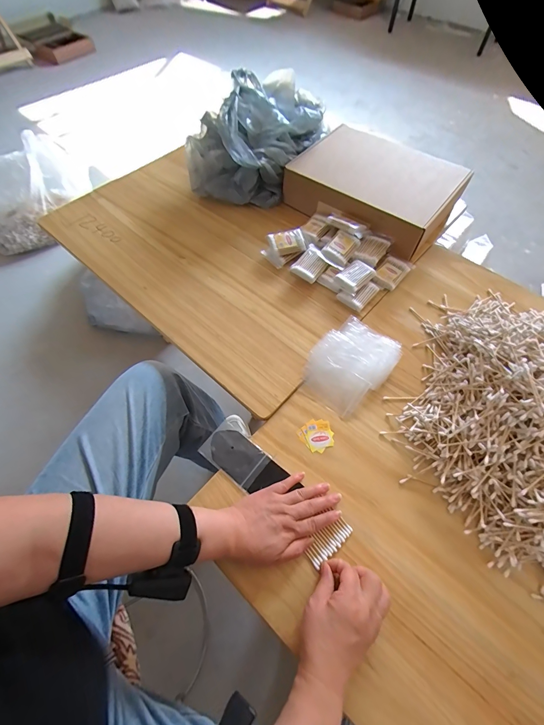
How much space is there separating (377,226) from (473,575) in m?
0.65

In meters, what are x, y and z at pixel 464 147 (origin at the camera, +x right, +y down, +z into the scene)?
(1.099, -1.226, 1.764)

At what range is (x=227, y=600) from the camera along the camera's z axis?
0.81 metres

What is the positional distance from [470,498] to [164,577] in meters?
0.43

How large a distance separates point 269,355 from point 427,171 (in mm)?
565

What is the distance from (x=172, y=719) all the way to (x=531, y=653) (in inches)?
17.39

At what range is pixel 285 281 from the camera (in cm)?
67.8

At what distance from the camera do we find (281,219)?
801 millimetres

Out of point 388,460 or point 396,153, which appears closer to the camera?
point 388,460

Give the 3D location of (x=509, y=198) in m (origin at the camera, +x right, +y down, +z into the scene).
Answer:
(1.220, -0.844, 1.586)

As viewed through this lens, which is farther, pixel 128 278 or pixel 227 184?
pixel 227 184

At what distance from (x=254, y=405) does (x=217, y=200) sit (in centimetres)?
57.2

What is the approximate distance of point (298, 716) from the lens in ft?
0.97

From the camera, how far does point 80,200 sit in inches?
30.17

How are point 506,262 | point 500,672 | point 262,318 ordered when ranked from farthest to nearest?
point 506,262
point 262,318
point 500,672

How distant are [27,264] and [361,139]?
4.438 ft

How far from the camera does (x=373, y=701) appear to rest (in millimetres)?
358

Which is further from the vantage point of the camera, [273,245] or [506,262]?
[506,262]

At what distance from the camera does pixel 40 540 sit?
26.3 cm

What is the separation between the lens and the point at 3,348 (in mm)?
1129

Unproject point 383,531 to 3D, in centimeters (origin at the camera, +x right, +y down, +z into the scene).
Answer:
(15.8, 24.0, 43.9)

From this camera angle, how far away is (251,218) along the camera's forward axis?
812 millimetres

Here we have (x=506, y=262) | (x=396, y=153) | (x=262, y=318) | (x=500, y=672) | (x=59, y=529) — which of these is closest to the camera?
(x=59, y=529)
